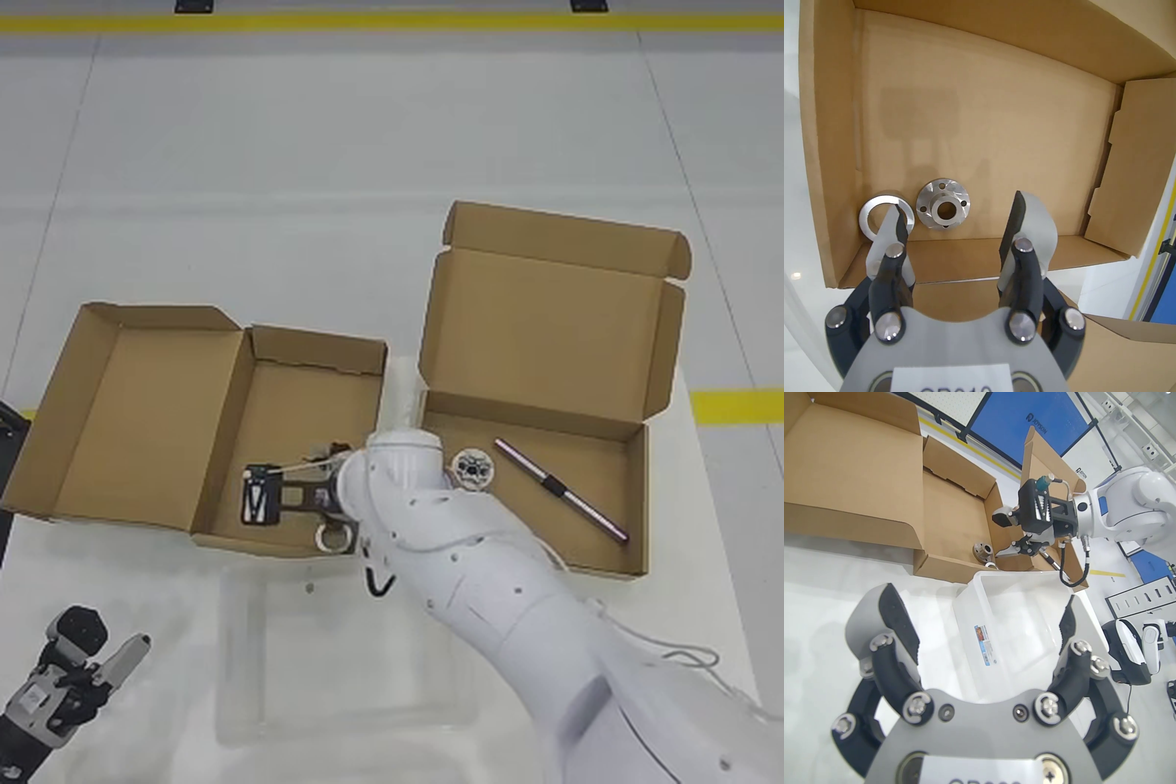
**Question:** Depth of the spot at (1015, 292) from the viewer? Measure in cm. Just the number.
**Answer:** 6.8

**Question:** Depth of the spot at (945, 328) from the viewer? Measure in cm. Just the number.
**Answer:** 5.4

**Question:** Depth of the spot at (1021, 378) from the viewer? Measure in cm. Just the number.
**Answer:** 4.6

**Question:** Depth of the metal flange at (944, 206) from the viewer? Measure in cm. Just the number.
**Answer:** 18.4

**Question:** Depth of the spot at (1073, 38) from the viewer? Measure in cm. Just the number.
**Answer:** 15.2

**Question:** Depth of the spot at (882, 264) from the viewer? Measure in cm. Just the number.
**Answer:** 7.6

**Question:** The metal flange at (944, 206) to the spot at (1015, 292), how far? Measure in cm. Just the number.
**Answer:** 12.9

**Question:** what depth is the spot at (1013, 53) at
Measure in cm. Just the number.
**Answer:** 17.1

